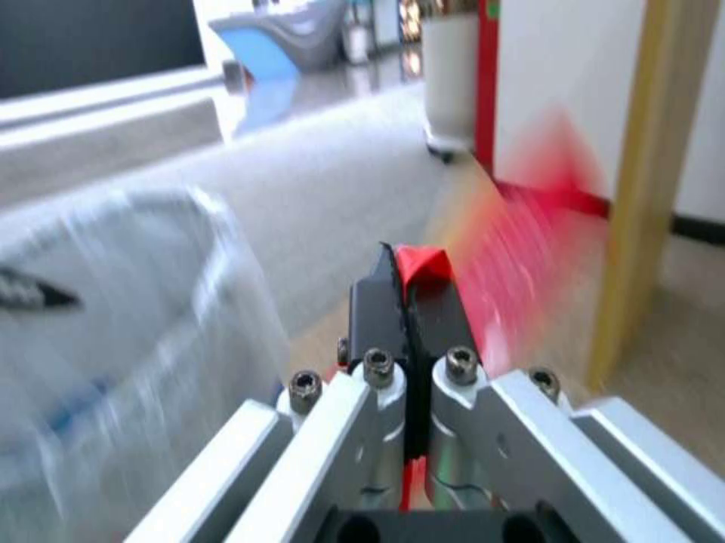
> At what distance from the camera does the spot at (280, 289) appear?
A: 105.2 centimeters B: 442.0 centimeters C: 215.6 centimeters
A
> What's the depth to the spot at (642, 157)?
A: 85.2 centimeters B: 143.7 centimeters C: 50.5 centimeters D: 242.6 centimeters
C
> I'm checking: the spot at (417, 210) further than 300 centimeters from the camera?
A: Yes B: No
B
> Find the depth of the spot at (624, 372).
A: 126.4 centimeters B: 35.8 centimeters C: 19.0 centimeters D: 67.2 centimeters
D
